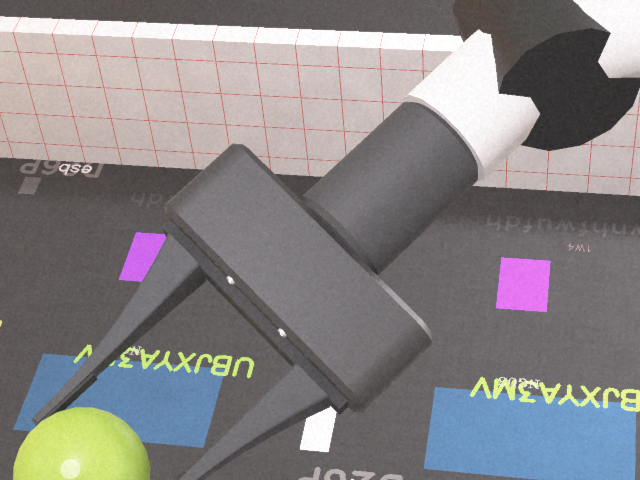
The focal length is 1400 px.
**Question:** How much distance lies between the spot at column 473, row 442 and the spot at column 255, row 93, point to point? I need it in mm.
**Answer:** About 349 mm

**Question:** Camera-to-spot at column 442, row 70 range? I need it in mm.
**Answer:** About 659 mm

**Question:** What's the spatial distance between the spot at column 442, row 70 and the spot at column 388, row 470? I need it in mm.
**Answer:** About 410 mm

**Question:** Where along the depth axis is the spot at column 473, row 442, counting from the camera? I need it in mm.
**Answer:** About 1000 mm

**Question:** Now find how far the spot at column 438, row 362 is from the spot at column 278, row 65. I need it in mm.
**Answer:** About 275 mm

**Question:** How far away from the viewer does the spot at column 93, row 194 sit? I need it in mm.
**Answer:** About 1217 mm

